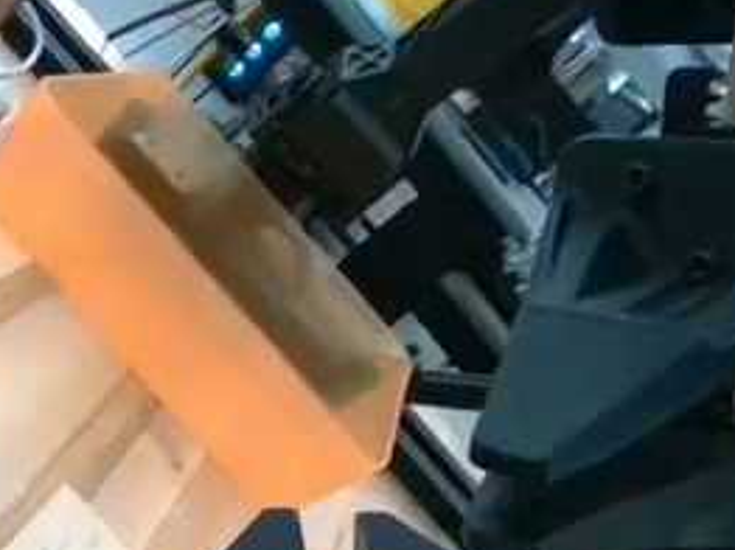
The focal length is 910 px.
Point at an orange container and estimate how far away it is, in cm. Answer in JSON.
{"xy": [194, 282], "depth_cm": 44.0}
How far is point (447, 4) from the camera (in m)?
0.534
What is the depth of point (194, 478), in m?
0.446
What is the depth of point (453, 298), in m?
0.916
